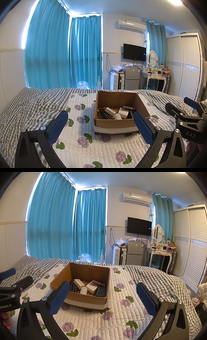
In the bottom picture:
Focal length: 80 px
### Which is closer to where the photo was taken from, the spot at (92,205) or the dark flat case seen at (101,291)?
The dark flat case seen at (101,291), it seems.

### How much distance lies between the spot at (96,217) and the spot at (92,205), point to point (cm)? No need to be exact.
I get 41cm.

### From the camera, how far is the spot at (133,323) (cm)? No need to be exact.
It's 19cm away.

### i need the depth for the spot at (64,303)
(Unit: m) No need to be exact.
0.29m.

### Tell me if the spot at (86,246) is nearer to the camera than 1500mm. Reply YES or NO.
NO

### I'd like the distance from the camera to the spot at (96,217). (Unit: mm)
Somewhere near 2061mm.

